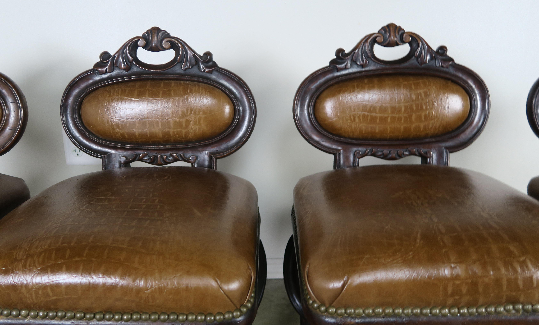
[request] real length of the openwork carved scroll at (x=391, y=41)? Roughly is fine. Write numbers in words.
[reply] Twenty-two centimetres.
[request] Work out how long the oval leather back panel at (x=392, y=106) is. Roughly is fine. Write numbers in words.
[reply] Thirty-one centimetres.
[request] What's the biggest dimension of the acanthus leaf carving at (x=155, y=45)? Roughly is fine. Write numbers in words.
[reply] Twenty-two centimetres.
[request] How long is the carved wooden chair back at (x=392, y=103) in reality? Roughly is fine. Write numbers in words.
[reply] Forty centimetres.
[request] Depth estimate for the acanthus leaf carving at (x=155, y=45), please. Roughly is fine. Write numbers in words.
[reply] One hundred five centimetres.
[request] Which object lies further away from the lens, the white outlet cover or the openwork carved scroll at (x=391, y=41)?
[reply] The white outlet cover.
